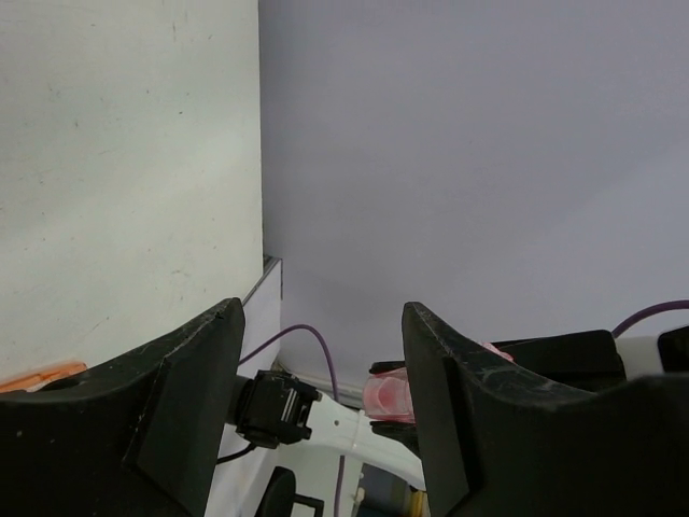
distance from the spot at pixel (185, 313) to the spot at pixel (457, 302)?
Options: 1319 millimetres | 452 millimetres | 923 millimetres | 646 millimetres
452 millimetres
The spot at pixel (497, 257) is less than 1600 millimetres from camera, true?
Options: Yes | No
Yes
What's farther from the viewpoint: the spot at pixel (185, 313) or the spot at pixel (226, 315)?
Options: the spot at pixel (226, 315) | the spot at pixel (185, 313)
the spot at pixel (185, 313)
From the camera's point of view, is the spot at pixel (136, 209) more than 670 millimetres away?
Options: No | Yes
No
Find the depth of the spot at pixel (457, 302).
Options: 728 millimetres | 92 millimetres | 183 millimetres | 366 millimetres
728 millimetres
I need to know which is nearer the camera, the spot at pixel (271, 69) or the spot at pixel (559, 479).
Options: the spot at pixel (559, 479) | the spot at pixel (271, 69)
the spot at pixel (559, 479)
